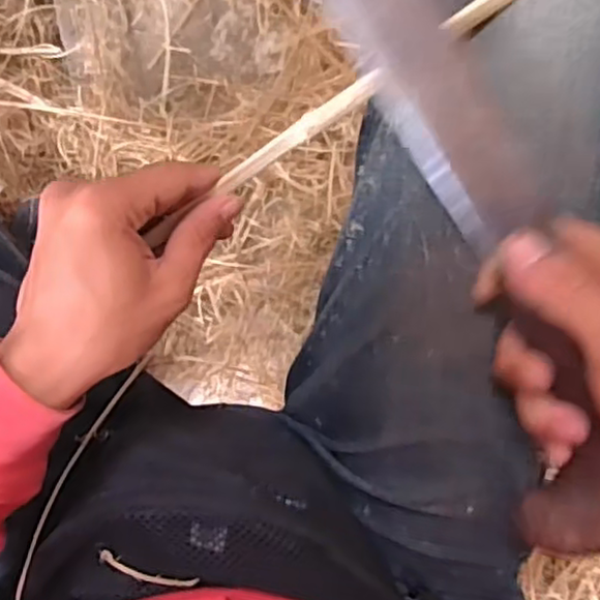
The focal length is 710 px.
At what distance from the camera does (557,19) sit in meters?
0.362

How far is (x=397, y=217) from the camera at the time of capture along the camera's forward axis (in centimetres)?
40.8

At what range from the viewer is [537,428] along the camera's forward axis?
35.7 centimetres

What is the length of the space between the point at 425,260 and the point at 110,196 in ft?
0.568

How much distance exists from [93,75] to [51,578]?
0.610m

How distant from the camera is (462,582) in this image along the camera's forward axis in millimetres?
440

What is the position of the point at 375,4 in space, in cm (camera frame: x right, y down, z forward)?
(3.1, -13.8, 35.1)

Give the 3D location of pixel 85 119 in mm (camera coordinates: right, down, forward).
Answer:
(-255, -213, 810)

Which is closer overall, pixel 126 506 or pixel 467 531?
pixel 126 506

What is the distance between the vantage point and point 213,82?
82.8 centimetres

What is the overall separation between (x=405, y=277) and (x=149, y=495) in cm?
18.6

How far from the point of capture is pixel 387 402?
420mm

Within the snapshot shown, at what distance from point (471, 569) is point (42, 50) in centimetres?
74.7

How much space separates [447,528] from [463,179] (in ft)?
0.652

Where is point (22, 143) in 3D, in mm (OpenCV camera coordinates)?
(-344, -194, 834)

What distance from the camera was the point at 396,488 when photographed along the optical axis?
1.374 ft

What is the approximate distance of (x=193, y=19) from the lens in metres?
0.855

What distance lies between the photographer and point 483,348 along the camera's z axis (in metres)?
0.383

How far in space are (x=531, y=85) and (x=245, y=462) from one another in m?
0.250
